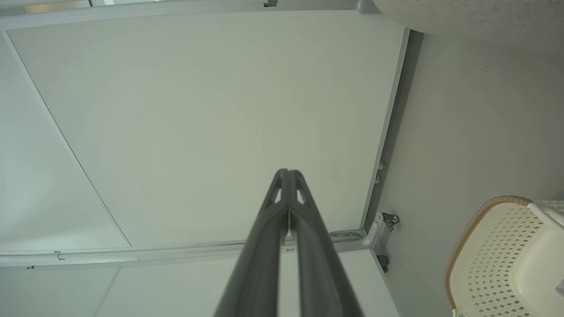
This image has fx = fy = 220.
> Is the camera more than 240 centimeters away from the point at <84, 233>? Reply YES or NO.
NO
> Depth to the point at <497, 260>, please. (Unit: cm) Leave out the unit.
40.5
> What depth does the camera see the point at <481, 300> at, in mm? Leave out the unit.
418
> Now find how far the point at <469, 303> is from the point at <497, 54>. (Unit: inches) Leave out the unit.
21.0
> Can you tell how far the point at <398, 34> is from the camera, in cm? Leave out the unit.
65.0
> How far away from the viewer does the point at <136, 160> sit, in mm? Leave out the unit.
811
